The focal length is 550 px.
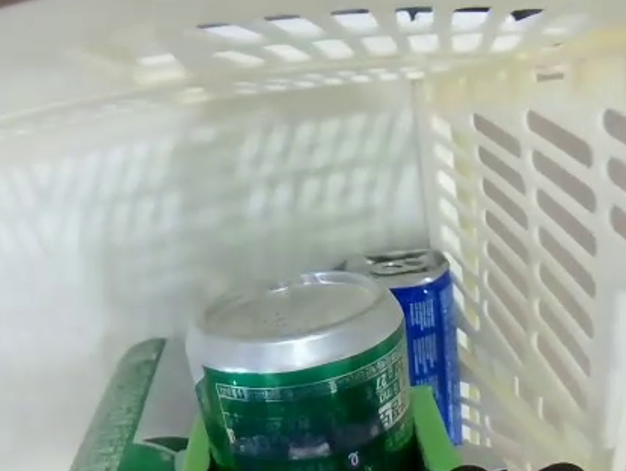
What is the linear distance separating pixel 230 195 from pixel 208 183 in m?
0.01

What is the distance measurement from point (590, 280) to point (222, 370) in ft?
0.33

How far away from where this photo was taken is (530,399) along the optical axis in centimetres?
17.7

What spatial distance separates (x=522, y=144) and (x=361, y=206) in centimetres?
9.2

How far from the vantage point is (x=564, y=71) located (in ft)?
0.44

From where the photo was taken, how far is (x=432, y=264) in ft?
0.74

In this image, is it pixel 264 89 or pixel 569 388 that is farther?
pixel 264 89

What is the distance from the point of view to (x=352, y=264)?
9.49 inches

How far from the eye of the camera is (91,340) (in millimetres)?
243

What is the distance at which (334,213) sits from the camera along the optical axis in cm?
24.3

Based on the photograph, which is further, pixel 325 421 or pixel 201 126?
pixel 201 126

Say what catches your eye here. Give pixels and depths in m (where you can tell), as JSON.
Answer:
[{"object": "slimmer green can", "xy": [101, 449]}, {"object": "blue can", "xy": [418, 316], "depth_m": 0.207}]

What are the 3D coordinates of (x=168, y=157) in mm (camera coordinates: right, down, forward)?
(-63, -34, 232)

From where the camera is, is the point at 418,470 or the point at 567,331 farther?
the point at 567,331

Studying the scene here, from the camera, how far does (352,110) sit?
236mm

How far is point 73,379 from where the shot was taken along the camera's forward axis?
0.804ft

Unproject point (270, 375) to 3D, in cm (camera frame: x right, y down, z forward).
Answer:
(-0.8, 2.8, 10.7)

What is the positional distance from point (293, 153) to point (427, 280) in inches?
3.12
